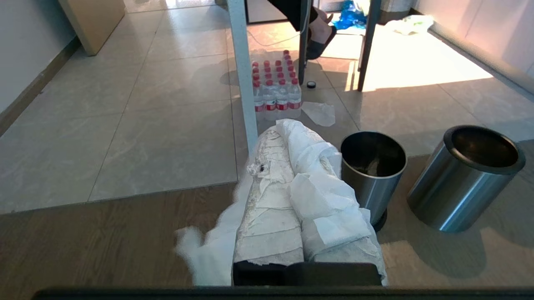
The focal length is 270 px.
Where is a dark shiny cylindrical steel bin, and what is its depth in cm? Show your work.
Location: (442, 186)
Edge pixels: (421, 220), (498, 133)
Span in the image = sqrt((498 - 421)^2 + (220 - 133)^2) = 116 px
True span: about 36.5 cm
Distance = focal length * true span / span in the image = 270 * 36.5 / 116 = 85.0 cm
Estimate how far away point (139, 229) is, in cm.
97.6
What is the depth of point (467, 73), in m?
1.640
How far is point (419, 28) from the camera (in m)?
2.058
